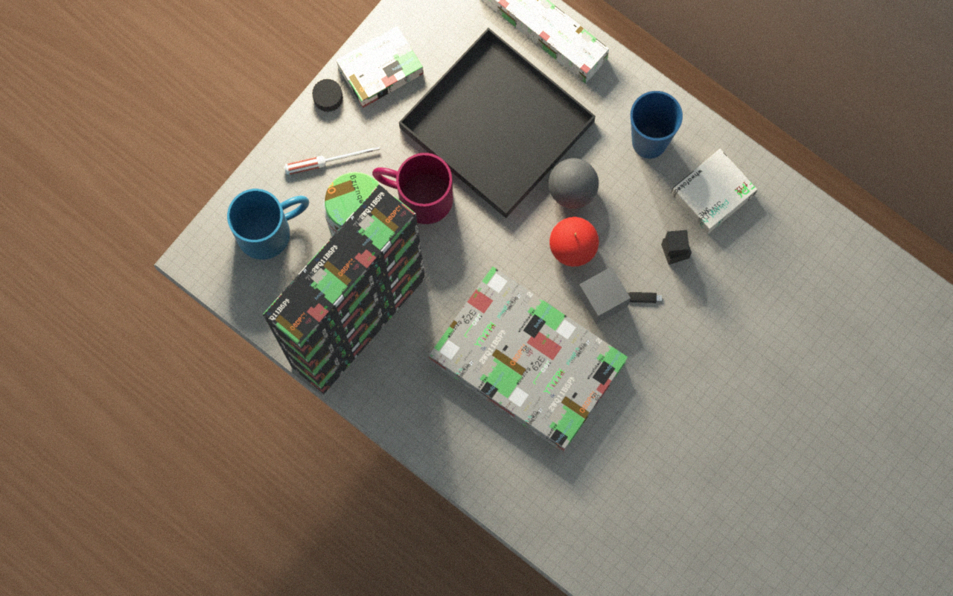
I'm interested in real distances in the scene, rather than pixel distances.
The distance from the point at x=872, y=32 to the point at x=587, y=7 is 2.3ft.
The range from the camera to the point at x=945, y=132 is 8.7ft.
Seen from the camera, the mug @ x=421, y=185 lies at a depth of 7.9ft.
